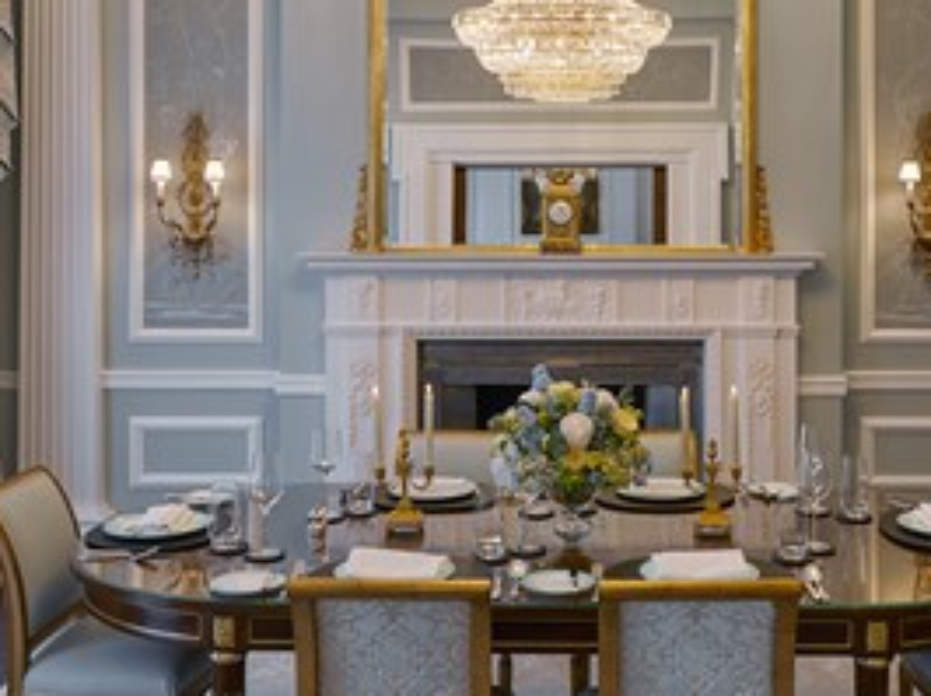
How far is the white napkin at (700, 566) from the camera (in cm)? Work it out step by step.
Opposite edges: (639, 569), (757, 567)
True span ≈ 23.9 cm
Span in pixels = √((757 − 639)² + (569 − 567)²) = 118 px
Focal length ≈ 1490 px
Distance = focal length × true span / span in pixels = 1490 × 23.9 / 118 = 301.8 cm
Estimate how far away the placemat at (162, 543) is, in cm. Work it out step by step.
Opposite edges: (84, 535), (208, 542)
True span ≈ 28.0 cm
Span in pixels = √((208 − 84)² + (542 − 535)²) = 124 px
Distance = focal length × true span / span in pixels = 1490 × 28.0 / 124 = 336.5 cm
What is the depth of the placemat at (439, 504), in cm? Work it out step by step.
Opposite edges: (374, 503), (491, 502)
True span ≈ 30.1 cm
Span in pixels = √((491 − 374)² + (503 − 502)²) = 117 px
Distance = focal length × true span / span in pixels = 1490 × 30.1 / 117 = 383.3 cm
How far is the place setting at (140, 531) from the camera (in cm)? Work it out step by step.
Opposite edges: (83, 534), (213, 519)
True span ≈ 29.9 cm
Span in pixels = √((213 − 83)² + (534 − 519)²) = 131 px
Distance = focal length × true span / span in pixels = 1490 × 29.9 / 131 = 340.1 cm
